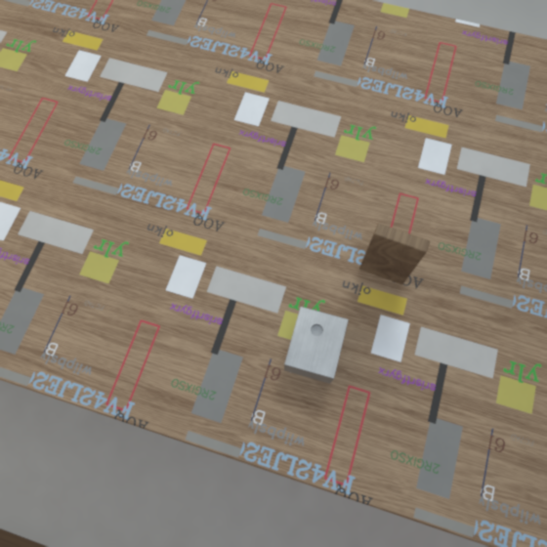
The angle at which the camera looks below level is 71°.
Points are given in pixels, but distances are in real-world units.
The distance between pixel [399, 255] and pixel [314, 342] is 14 cm.
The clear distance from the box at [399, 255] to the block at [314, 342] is 8 cm.
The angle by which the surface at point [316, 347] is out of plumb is 90°.
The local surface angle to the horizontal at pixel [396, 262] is 90°.
